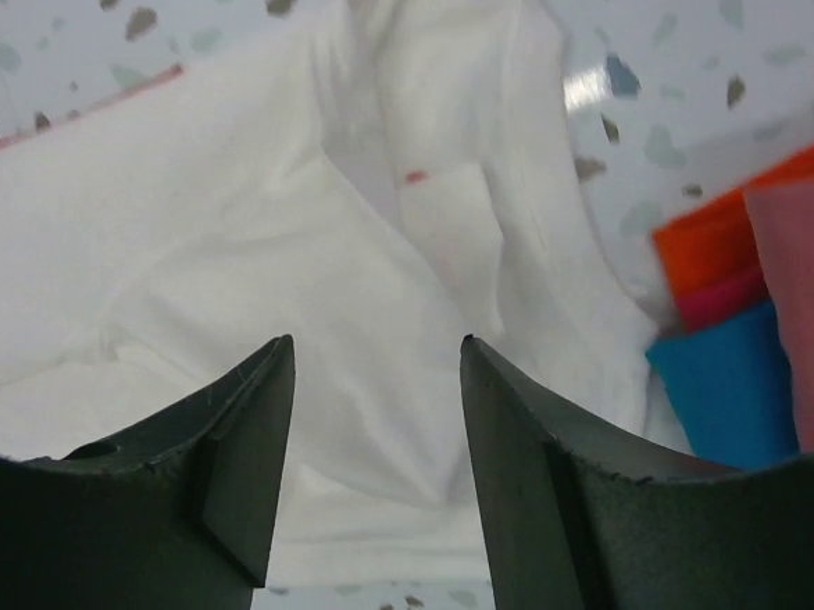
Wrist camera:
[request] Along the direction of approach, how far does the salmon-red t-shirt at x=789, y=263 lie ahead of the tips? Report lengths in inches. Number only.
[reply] 1.6
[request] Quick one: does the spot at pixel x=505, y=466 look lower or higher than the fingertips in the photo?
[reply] lower
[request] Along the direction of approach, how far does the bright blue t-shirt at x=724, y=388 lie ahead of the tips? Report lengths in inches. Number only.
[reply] 0.9
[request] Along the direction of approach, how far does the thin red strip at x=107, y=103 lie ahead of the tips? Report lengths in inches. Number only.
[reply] 6.9
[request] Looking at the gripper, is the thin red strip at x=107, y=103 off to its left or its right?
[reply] left
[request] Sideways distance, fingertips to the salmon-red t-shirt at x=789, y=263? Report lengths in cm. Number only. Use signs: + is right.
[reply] 13.9
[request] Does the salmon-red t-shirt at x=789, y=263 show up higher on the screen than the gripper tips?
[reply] yes
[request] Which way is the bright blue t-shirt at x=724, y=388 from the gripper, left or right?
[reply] right
